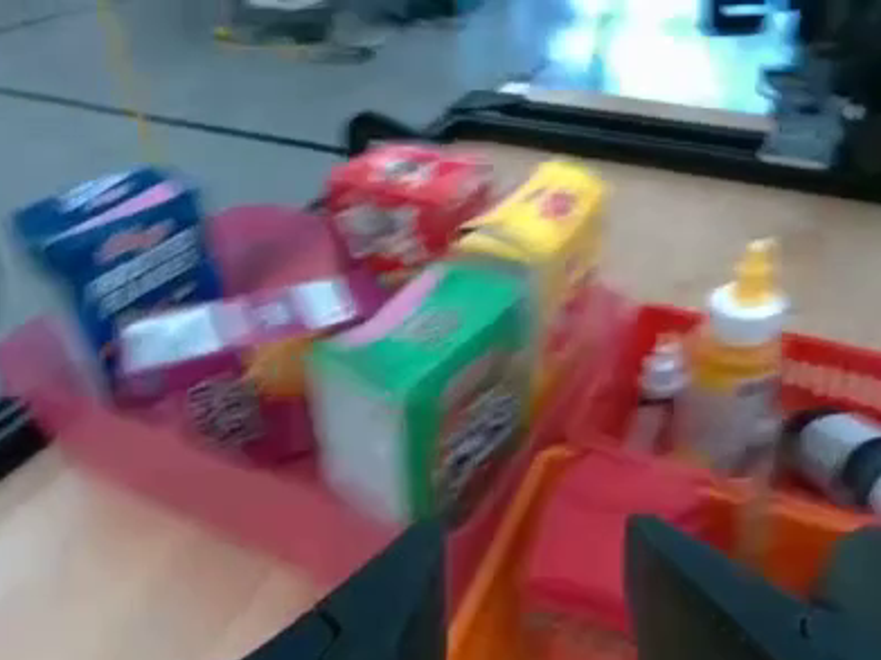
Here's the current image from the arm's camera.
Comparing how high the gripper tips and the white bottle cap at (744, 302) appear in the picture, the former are lower.
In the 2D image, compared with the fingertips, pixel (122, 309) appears higher.
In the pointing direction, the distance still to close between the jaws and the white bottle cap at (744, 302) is 19 cm.
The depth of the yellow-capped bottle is 29 cm.
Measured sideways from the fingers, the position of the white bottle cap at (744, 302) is 10 cm right.
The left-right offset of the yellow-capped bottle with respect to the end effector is 10 cm right.
